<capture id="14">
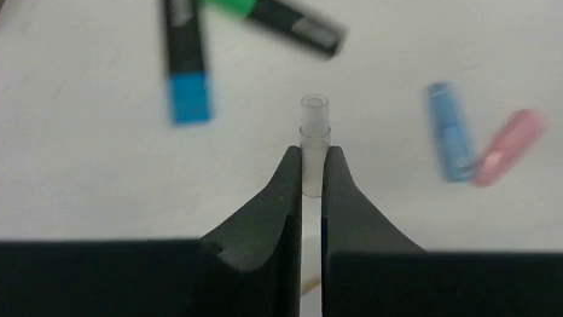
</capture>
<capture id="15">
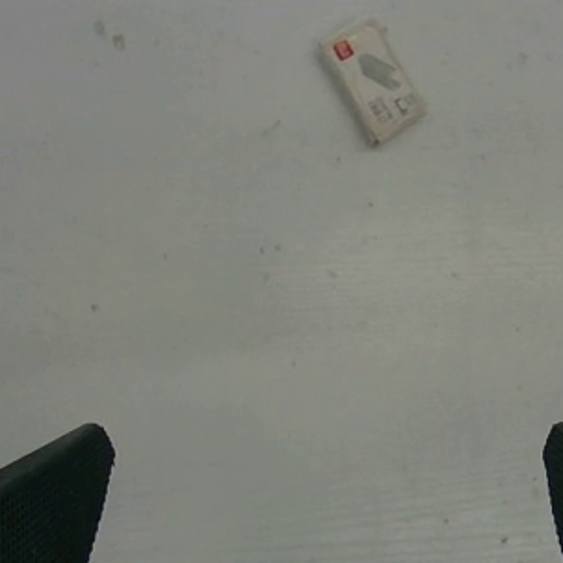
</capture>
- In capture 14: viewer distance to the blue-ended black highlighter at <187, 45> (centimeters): 31
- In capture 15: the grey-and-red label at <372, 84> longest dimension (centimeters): 6
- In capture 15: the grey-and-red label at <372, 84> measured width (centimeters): 3
